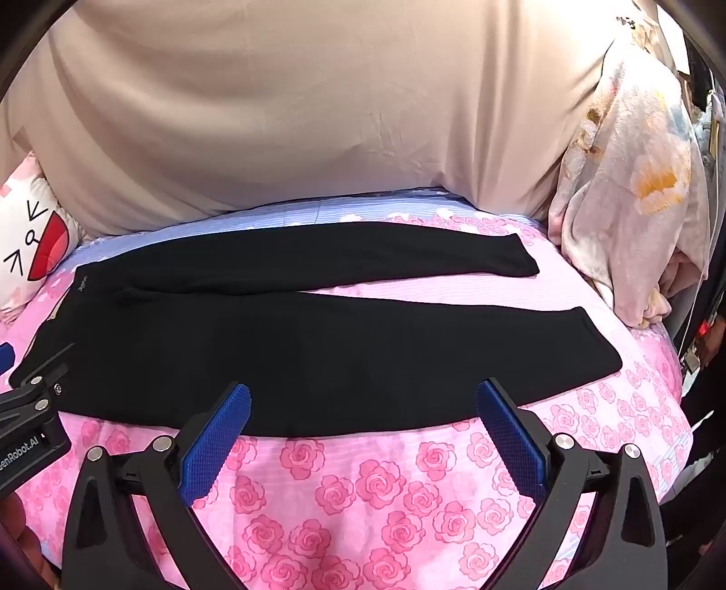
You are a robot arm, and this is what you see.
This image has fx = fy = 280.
<question>Could you work out the distance between point (173, 132) and point (254, 257) in cm? Answer in a sentence.</question>
<answer>It comes to 22.0 centimetres.</answer>
<question>Depth reading at point (254, 257) in cm? Tell me briefly.</question>
<answer>Depth: 34.0 centimetres.</answer>
<question>How far is point (341, 91) from me, looking through this camera in cm? Tell me briefly.</question>
<answer>Looks like 28.0 centimetres.</answer>
<question>Estimate how far from the lens point (210, 181) is. Measure in cm. Tell me briefly.</question>
<answer>Somewhere near 34.6 centimetres.</answer>
<question>For this image, determine the depth of point (351, 115). Measure in cm. Tell me briefly.</question>
<answer>Close to 31.5 centimetres.</answer>
